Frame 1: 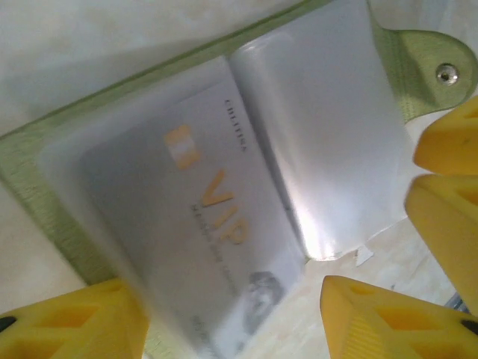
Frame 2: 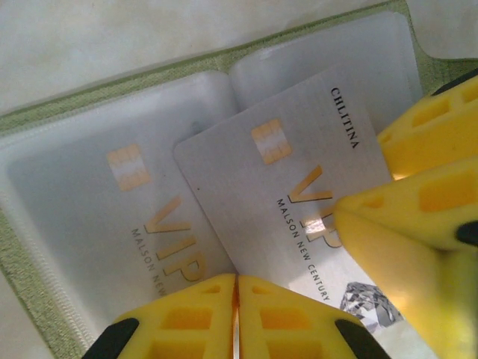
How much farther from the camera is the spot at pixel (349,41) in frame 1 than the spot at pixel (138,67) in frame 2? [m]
0.033 m
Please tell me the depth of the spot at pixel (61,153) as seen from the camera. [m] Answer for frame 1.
0.072 m
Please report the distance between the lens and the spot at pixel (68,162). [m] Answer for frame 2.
0.080 m
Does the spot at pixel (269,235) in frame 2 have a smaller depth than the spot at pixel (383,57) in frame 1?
yes
